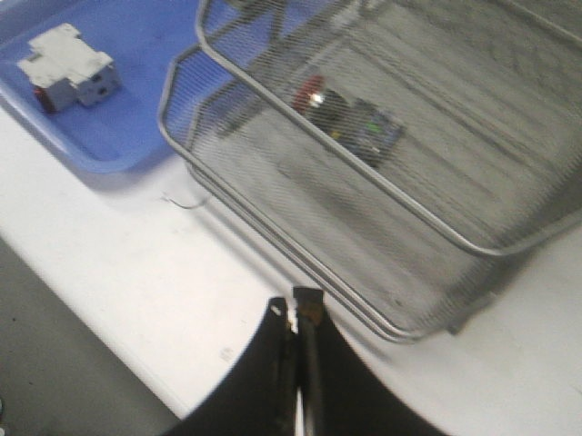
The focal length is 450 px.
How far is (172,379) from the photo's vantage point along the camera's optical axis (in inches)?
13.07

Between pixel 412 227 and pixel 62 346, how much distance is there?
35.75 inches

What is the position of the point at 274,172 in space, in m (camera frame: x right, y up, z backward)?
(-0.013, 0.033, -0.415)

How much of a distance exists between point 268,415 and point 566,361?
37.6cm

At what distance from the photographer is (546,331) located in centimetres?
36.5

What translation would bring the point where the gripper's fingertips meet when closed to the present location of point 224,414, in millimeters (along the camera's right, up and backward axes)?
(-12, 2, 51)

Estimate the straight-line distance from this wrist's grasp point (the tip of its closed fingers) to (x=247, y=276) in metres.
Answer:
0.259

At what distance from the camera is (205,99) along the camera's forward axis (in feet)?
1.189

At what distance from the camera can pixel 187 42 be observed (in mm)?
486

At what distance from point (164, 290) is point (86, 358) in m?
0.764

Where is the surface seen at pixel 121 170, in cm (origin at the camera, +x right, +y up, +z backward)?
(-14.0, 3.1, -37.7)

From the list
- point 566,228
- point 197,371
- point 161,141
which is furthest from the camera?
point 161,141

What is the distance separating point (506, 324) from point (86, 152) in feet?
1.293

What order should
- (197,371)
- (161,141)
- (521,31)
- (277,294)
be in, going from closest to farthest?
(521,31) < (197,371) < (277,294) < (161,141)

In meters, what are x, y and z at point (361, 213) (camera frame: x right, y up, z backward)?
(0.065, -0.005, -0.397)

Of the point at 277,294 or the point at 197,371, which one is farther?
the point at 277,294

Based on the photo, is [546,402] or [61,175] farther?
[61,175]

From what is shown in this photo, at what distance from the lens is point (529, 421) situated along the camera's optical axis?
1.093 feet

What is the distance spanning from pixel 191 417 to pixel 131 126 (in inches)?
15.89

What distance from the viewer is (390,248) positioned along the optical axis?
382 millimetres

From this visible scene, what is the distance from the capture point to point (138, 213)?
0.392m

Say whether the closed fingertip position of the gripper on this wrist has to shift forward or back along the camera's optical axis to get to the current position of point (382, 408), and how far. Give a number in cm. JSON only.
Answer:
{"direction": "back", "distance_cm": 5.0}

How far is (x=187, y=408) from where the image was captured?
324mm

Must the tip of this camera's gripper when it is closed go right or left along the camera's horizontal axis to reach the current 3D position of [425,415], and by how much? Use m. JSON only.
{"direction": "right", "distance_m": 0.097}

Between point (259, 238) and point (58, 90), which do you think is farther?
point (58, 90)

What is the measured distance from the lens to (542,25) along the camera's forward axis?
0.304 meters

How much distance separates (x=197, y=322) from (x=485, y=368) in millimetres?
225
